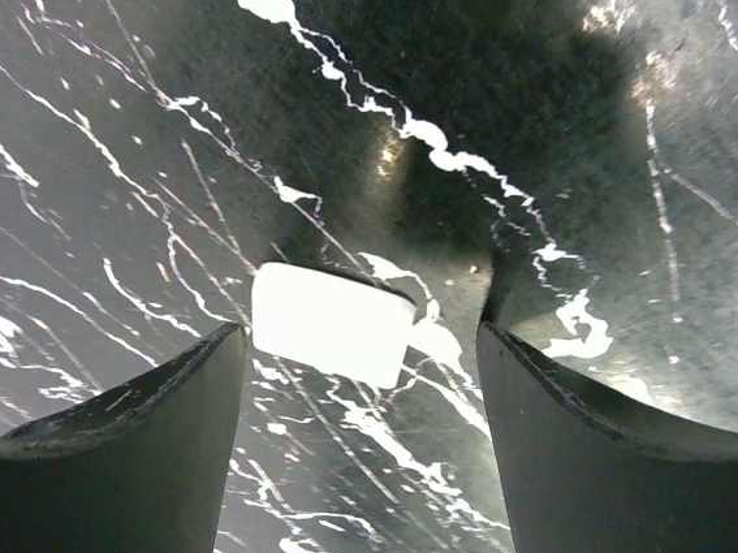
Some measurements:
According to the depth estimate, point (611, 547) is 7 centimeters from the camera.
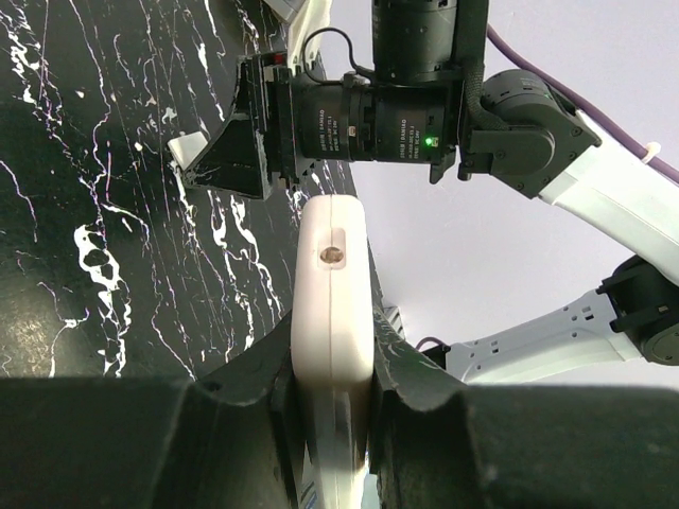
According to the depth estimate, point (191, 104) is 38 centimeters from the camera.
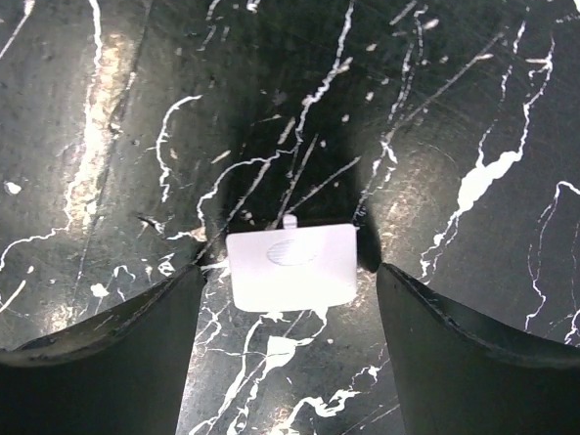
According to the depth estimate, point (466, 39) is 12 centimeters from the camera.
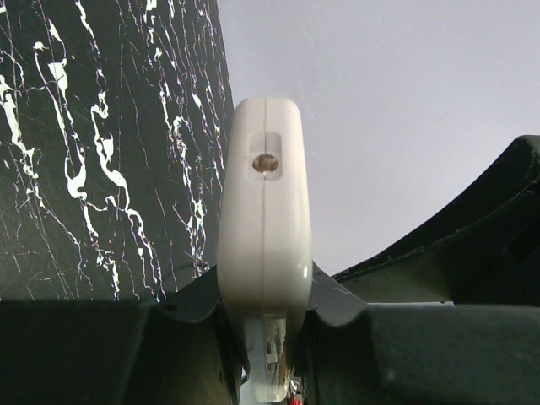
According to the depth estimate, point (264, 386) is 10 centimeters from the camera.
